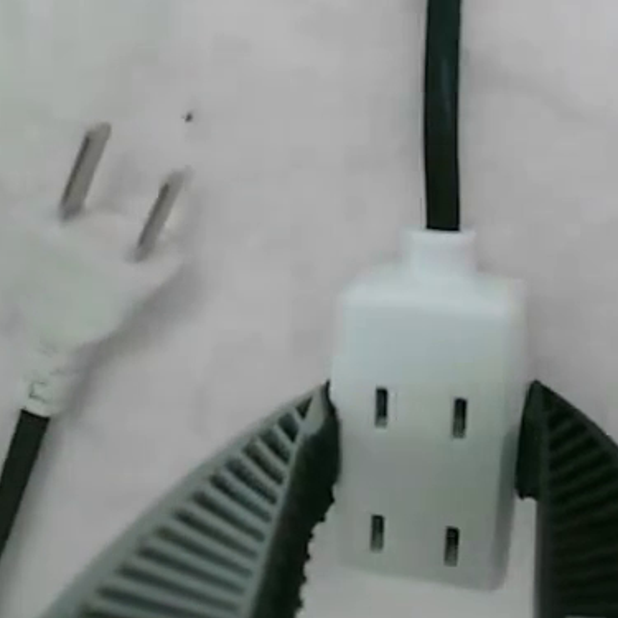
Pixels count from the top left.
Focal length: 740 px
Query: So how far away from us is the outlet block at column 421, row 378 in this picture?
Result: 11.4 cm.
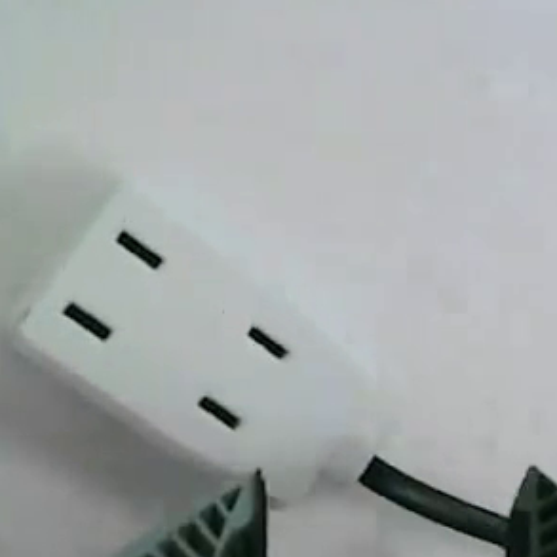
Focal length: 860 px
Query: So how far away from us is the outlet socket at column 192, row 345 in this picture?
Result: 13.2 cm.
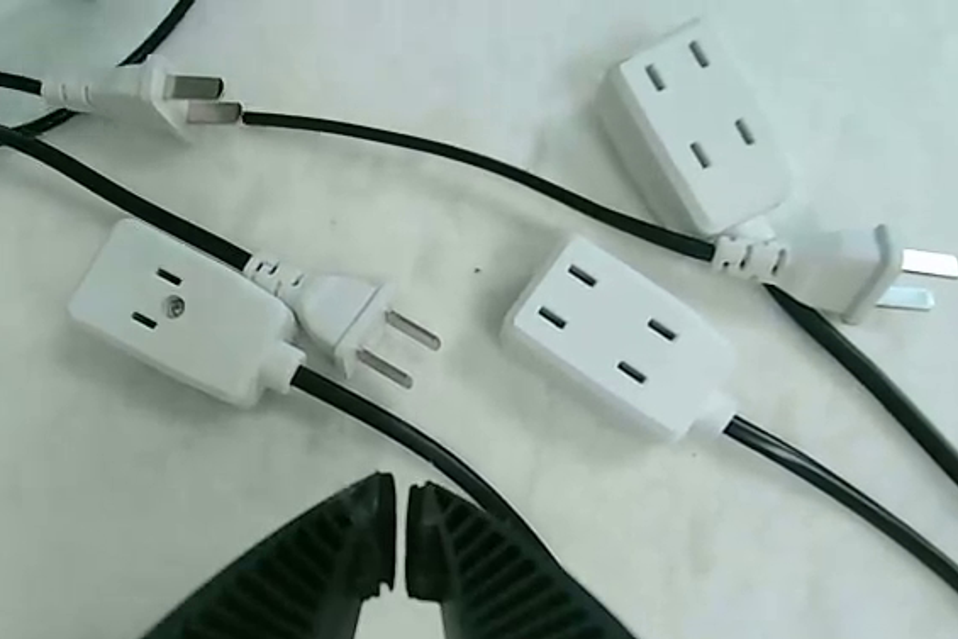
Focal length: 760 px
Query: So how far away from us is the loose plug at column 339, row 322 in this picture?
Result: 19.2 cm.
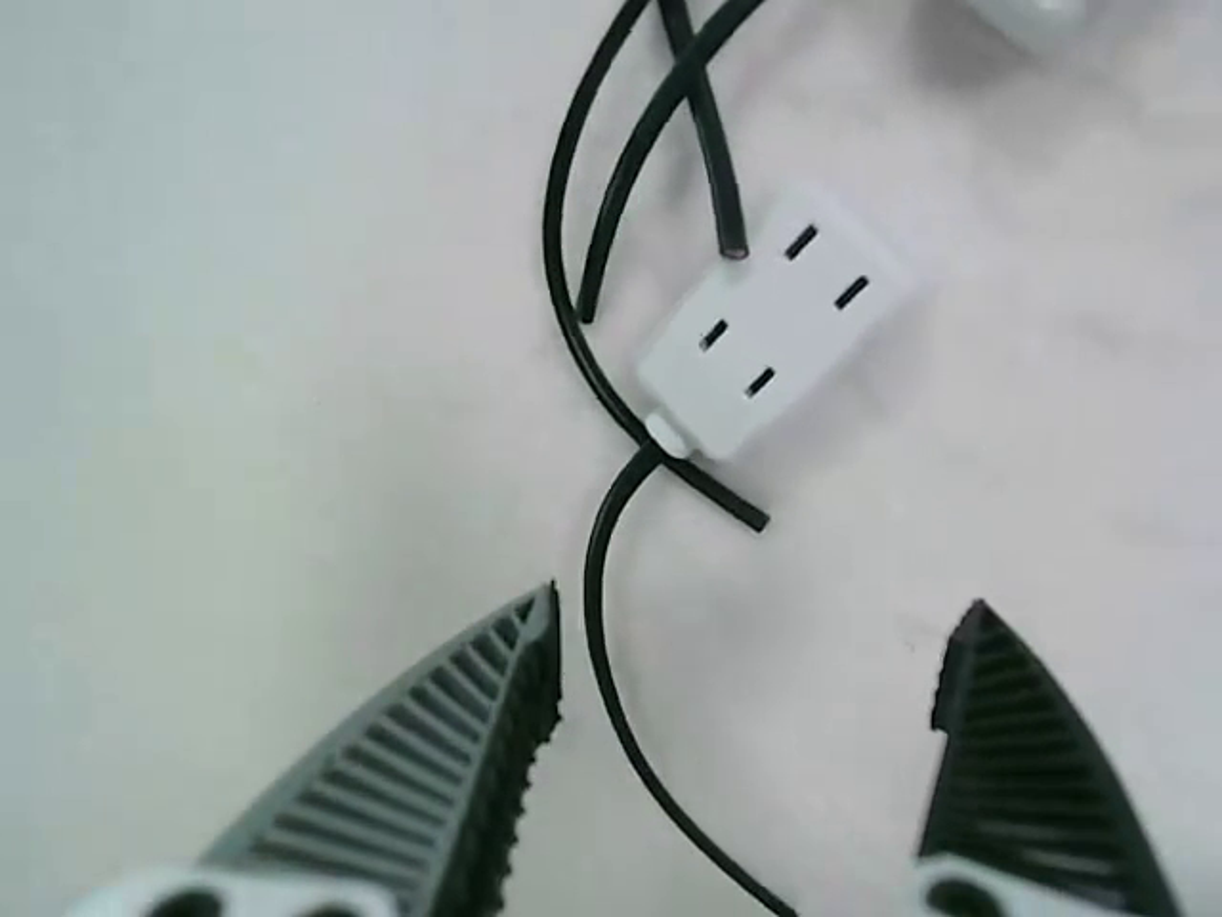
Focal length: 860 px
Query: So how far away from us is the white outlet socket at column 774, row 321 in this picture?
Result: 16.0 cm.
